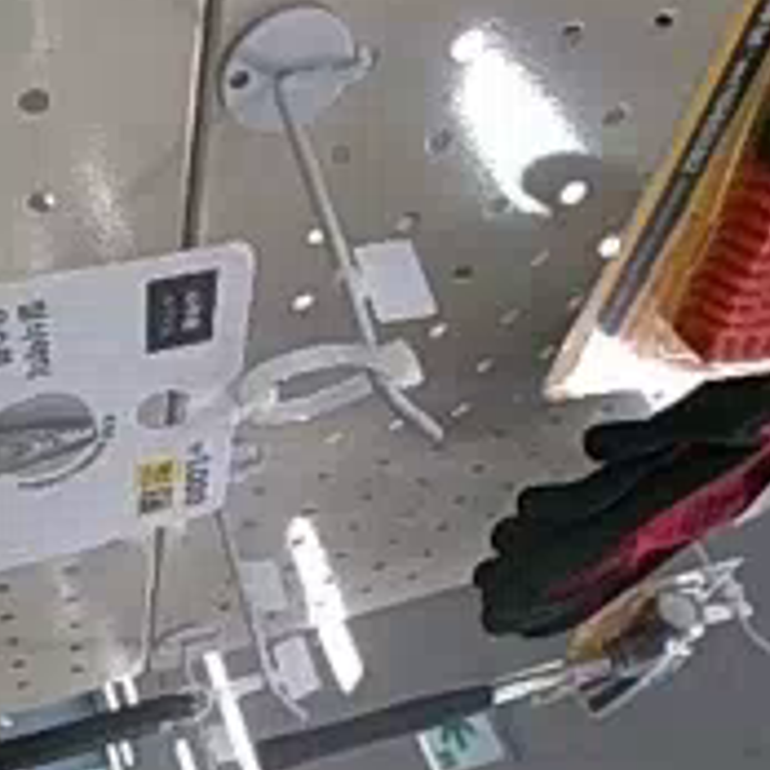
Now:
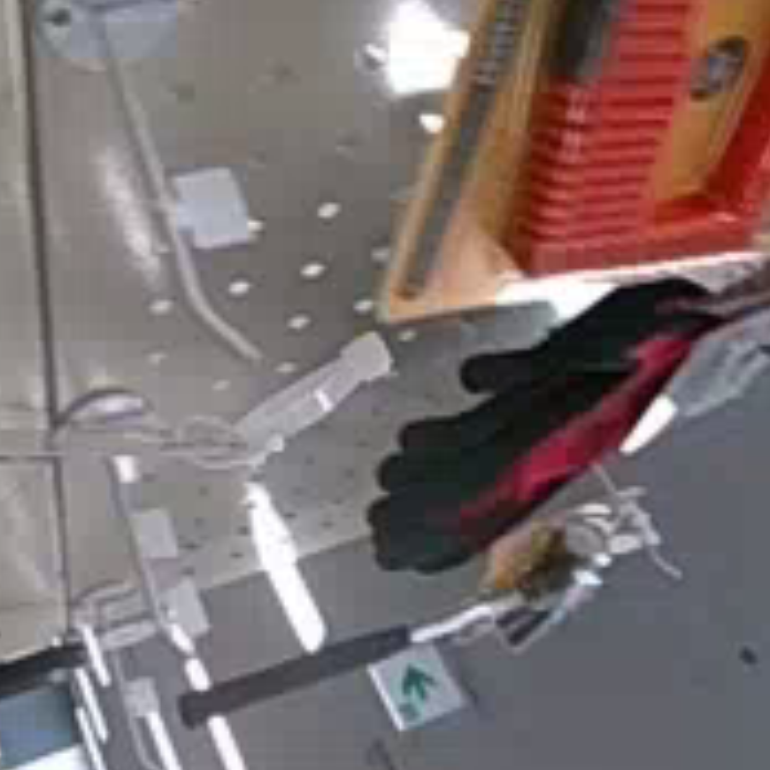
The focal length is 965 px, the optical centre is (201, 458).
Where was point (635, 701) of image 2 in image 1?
[684, 765]
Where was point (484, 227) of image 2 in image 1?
[660, 310]
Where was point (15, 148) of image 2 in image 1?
[176, 203]
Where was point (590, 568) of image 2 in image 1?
[683, 639]
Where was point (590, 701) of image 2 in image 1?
[638, 762]
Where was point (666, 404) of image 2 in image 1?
out of view
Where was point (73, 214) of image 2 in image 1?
hidden
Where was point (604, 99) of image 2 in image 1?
out of view
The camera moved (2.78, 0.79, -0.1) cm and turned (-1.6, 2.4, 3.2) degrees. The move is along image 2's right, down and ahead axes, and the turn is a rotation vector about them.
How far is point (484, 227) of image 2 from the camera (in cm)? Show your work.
Match in image 1: (660, 310)
Lens distortion: small
Corrected for the turn = (660, 310) rotated by (1.6, -2.4, -3.2) degrees = (604, 261)
Shift in x = 604 − 484 = 120 px
Pixels from centre = 604 − 201 = 403 px
Depth = (focal length × move right − pixels from centre × move ahead) / shift = (965 × 2.78 − 403 × (-0.1)) / 120 = (2682.7 − (-40.3)) / 120 = 2723 / 120 = 22.7 cm
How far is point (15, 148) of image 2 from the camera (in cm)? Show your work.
Match in image 1: (176, 203)
Lens distortion: small
Corrected for the turn = (176, 203) rotated by (1.6, -2.4, -3.2) degrees = (120, 176)
Shift in x = 120 − 15 = 105 px
Pixels from centre = 120 − 201 = -81 px
Depth = (focal length × move right − pixels from centre × move ahead) / shift = (965 × 2.78 − (-81) × (-0.1)) / 105 = (2682.7 − 8.1) / 105 = 2674.6 / 105 = 25.5 cm
